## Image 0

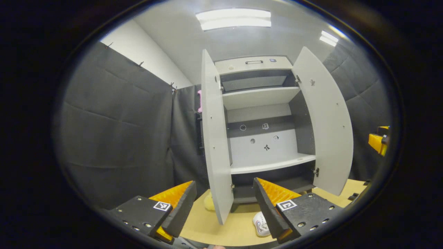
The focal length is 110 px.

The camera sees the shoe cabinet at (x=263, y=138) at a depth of 29.3 inches.
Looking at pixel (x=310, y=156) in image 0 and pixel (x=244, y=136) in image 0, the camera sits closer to pixel (x=310, y=156) in image 0.
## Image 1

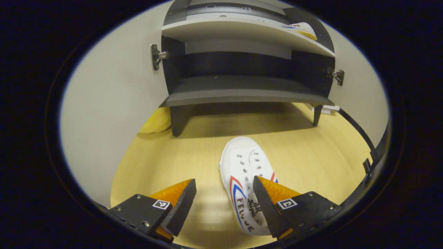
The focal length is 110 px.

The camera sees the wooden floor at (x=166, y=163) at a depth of 7.9 inches.
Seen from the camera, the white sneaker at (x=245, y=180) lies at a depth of 5.2 inches.
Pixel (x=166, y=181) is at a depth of 6.5 inches.
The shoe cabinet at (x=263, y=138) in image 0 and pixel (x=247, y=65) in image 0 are 23.1 inches apart.
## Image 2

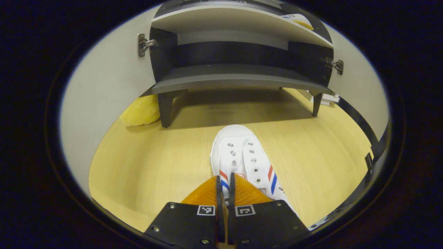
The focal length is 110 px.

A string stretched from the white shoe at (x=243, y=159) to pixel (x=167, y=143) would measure 5.9 inches.
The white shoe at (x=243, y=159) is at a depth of 5.6 inches.
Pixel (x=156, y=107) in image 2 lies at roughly 8.6 inches from the camera.
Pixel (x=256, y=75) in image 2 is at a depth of 6.8 inches.
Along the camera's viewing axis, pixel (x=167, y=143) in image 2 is 7.9 inches out.
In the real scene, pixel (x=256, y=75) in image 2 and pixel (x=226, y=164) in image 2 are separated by 6.8 inches, point to point.
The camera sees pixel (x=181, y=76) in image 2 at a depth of 7.3 inches.
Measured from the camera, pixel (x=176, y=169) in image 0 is 44.4 inches away.
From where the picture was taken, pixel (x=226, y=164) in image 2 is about 5.3 inches away.
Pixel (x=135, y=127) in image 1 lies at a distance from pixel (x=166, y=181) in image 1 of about 5.2 inches.
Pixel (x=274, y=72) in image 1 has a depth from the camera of 15.0 inches.
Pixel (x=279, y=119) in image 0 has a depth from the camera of 28.9 inches.
